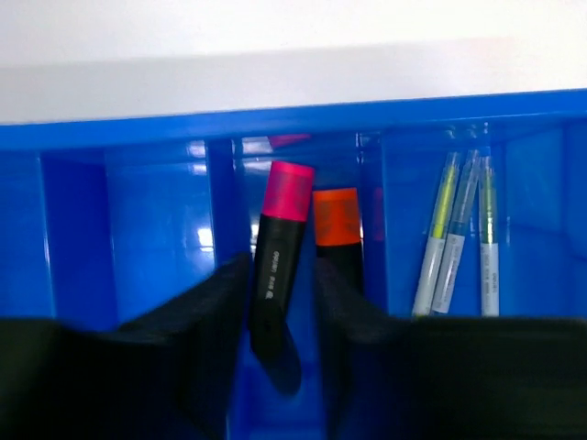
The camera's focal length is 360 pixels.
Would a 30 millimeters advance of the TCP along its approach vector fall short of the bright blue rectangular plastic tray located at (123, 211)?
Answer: yes
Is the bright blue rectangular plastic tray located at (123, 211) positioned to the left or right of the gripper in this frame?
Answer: Going by the photo, left.
